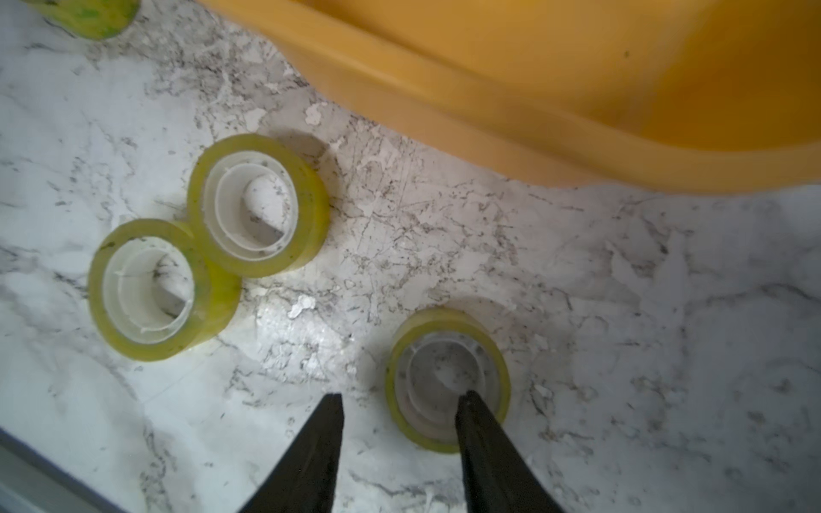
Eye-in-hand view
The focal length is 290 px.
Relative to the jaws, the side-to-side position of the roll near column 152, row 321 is 3.8 inches left.
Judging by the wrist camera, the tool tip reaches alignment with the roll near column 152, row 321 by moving up.
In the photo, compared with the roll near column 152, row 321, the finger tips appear lower.
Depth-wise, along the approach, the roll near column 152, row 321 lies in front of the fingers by 1.0 inches.
